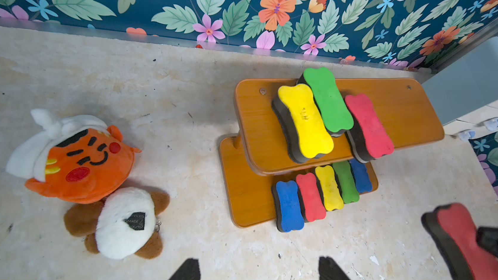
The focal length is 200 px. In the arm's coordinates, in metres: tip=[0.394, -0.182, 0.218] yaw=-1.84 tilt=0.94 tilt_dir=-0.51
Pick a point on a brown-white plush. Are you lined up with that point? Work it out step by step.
Brown-white plush: pixel (116, 223)
Where the gripper would land if lowered vertically: (216, 258)
Error right in the picture ≈ -0.116 m
Error up in the picture ≈ 0.034 m
Picture right, in the arm's axes = (cos(yaw), sin(yaw)) = (cos(-1.84), sin(-1.84)) = (-0.266, -0.964)
Picture up, in the arm's axes = (-sin(yaw), cos(yaw)) = (0.964, -0.266)
Move = error right × picture right + error up × picture up = -0.116 × (-0.266, -0.964) + 0.034 × (0.964, -0.266) = (0.064, 0.103) m
Target = tip + move = (0.394, -0.182) + (0.064, 0.103) = (0.458, -0.079) m
Length of the move = √(0.064² + 0.103²) = 0.121 m
Lined up (within 0.02 m)? 0.121 ≥ 0.02, so no
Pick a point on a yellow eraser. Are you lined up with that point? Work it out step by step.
Yellow eraser: pixel (296, 97)
Where the gripper would land if lowered vertically: (216, 258)
Error right in the picture ≈ 0.044 m
Error up in the picture ≈ 0.134 m
Picture right, in the arm's axes = (cos(yaw), sin(yaw)) = (cos(-1.84), sin(-1.84)) = (-0.266, -0.964)
Picture up, in the arm's axes = (-sin(yaw), cos(yaw)) = (0.964, -0.266)
Move = error right × picture right + error up × picture up = 0.044 × (-0.266, -0.964) + 0.134 × (0.964, -0.266) = (0.117, -0.078) m
Target = tip + move = (0.394, -0.182) + (0.117, -0.078) = (0.511, -0.260) m
Length of the move = √(0.117² + (-0.078)²) = 0.141 m
Lined up (within 0.02 m)? 0.141 ≥ 0.02, so no
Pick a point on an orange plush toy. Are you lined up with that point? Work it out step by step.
Orange plush toy: pixel (73, 163)
Where the gripper would land if lowered vertically: (216, 258)
Error right in the picture ≈ -0.162 m
Error up in the picture ≈ 0.086 m
Picture right, in the arm's axes = (cos(yaw), sin(yaw)) = (cos(-1.84), sin(-1.84)) = (-0.266, -0.964)
Picture up, in the arm's axes = (-sin(yaw), cos(yaw)) = (0.964, -0.266)
Move = error right × picture right + error up × picture up = -0.162 × (-0.266, -0.964) + 0.086 × (0.964, -0.266) = (0.126, 0.133) m
Target = tip + move = (0.394, -0.182) + (0.126, 0.133) = (0.520, -0.049) m
Length of the move = √(0.126² + 0.133²) = 0.183 m
Lined up (within 0.02 m)? 0.183 ≥ 0.02, so no
